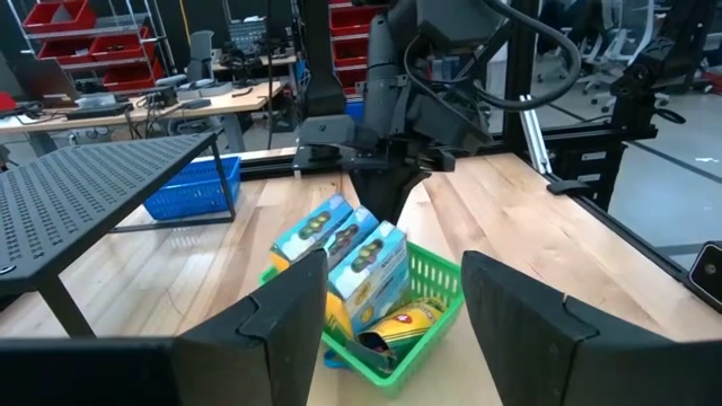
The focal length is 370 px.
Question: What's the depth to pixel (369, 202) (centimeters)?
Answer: 33.2 cm

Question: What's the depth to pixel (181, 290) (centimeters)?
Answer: 42.1 cm

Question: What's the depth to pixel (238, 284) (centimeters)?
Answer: 42.1 cm

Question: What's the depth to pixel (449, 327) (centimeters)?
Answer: 30.3 cm

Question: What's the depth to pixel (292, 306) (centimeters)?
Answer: 7.2 cm

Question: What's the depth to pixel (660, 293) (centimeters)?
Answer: 34.4 cm

